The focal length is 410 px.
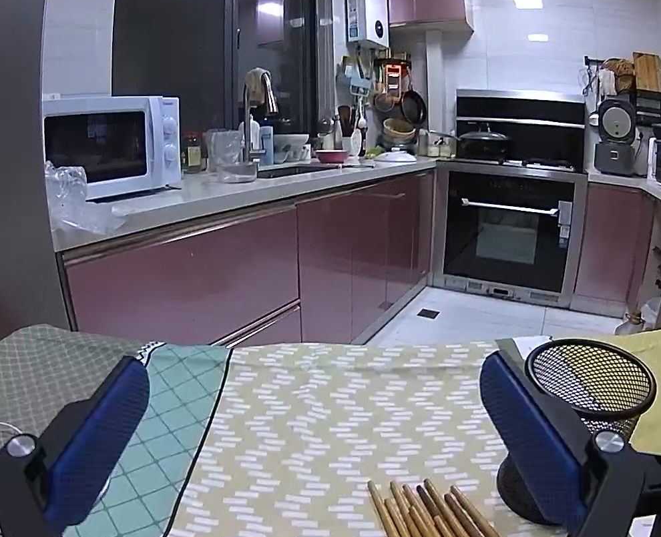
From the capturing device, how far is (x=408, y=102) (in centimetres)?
272.9

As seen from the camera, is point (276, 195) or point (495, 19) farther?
point (495, 19)

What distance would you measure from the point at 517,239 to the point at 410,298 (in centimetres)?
72.6

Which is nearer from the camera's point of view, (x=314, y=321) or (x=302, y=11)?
(x=314, y=321)

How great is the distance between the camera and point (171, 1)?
53.00 inches

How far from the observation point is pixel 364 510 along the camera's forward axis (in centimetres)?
23.6

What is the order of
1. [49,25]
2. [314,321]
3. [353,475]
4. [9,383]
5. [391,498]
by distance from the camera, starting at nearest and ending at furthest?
[391,498] < [353,475] < [9,383] < [49,25] < [314,321]

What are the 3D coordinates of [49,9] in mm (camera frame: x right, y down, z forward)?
(-875, -795, 862)

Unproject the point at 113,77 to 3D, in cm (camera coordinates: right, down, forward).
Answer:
(-78.6, -68.3, 122.0)

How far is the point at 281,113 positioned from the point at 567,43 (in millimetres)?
2000

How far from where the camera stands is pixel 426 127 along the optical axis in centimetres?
277.7

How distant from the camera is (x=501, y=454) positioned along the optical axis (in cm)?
27.6

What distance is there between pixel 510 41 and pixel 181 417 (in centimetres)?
296.4

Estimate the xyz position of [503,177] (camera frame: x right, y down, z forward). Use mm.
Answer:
(996, -511, 2174)

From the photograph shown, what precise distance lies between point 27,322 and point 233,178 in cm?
84.1

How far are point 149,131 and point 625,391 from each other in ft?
3.51

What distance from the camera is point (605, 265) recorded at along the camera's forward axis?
193.1 centimetres

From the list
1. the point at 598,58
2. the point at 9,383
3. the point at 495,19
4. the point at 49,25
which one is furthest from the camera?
the point at 495,19

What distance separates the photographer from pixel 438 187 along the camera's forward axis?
2385 millimetres

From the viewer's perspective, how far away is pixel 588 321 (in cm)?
197.1

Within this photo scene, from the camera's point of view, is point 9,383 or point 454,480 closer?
point 454,480

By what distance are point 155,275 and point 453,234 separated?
1.98 meters

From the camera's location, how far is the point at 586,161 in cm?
220.7
